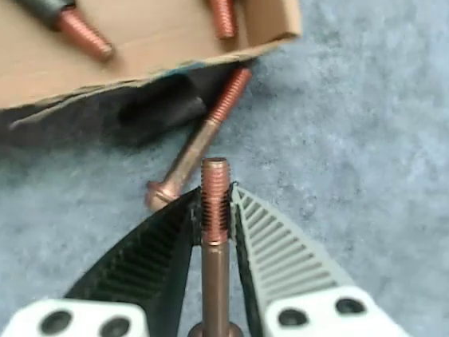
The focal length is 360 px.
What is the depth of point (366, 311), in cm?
7.4
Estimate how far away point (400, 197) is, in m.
0.19
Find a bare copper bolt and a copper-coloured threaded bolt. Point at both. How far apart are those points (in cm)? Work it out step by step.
Bare copper bolt: at (163, 192), depth ≈ 15.7 cm
Copper-coloured threaded bolt: at (72, 25), depth ≈ 14.4 cm
Offset in the image plane ≈ 7.6 cm
Depth offset = 15.7 - 14.4 = 1.3 cm
Straight-line distance = sqrt(offset in the image plane^2 + depth offset^2) = sqrt(7.6^2 + 1.3^2) = 7.7 cm
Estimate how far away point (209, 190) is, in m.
0.13
